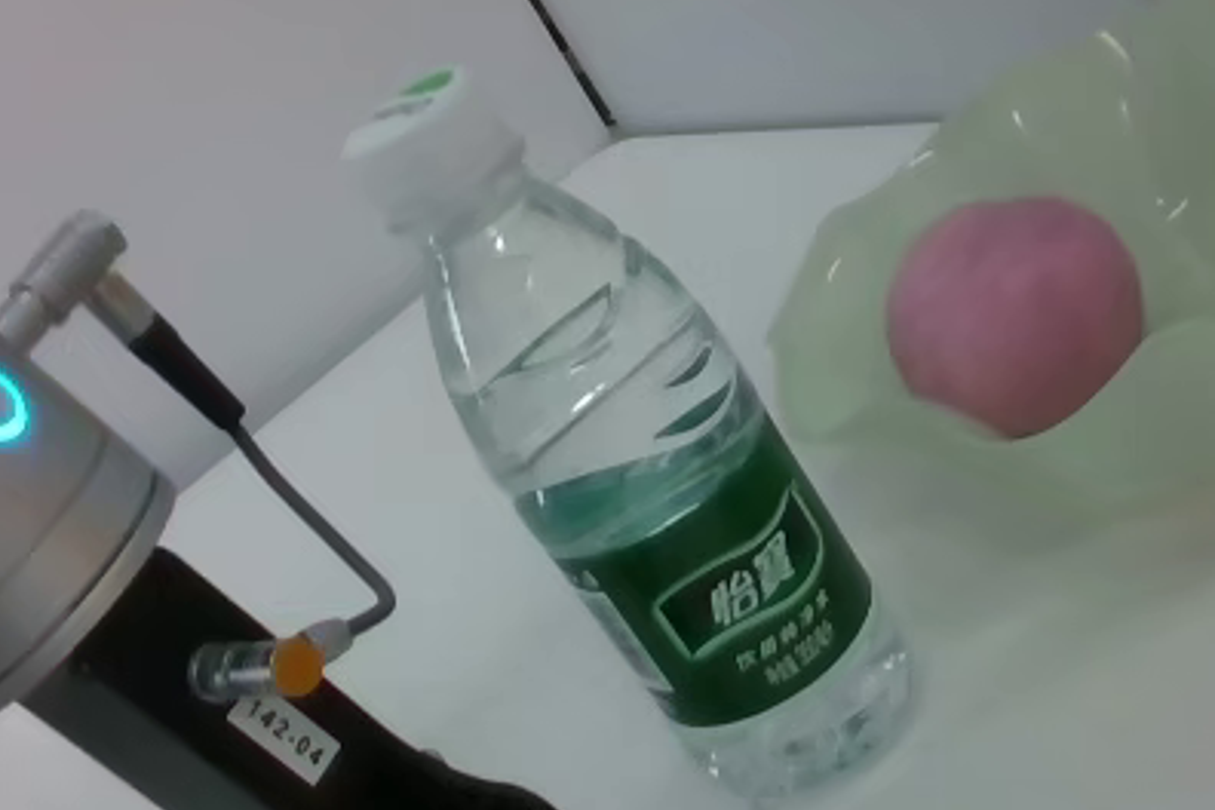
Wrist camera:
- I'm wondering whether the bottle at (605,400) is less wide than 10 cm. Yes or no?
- yes
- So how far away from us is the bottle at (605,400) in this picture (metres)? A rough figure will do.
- I'd say 0.39 m.
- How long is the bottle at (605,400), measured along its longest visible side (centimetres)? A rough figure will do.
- Around 18 cm, longest side.
